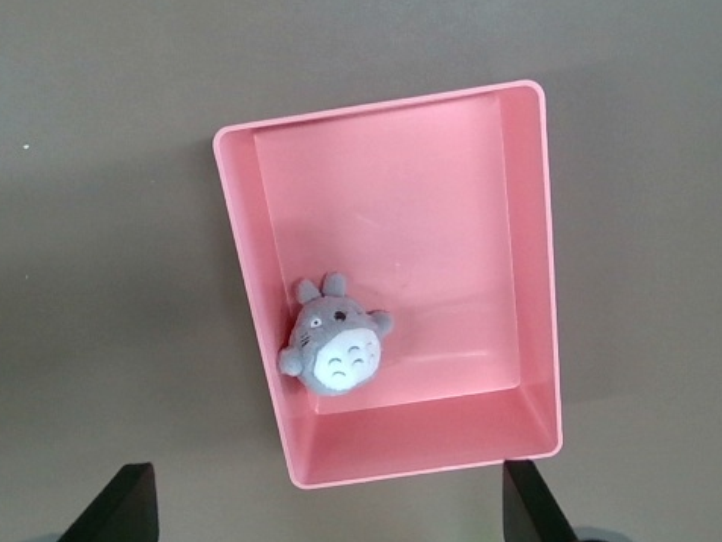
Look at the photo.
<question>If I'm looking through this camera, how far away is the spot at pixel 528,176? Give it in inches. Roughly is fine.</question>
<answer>18 inches</answer>
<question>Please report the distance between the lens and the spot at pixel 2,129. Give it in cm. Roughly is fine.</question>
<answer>51 centimetres</answer>
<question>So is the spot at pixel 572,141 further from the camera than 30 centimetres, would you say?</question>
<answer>yes</answer>
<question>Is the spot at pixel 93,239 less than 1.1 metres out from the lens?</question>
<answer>yes</answer>
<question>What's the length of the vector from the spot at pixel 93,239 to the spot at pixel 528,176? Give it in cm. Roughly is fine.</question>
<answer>40 centimetres</answer>
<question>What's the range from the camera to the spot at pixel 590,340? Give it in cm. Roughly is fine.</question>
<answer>59 centimetres</answer>
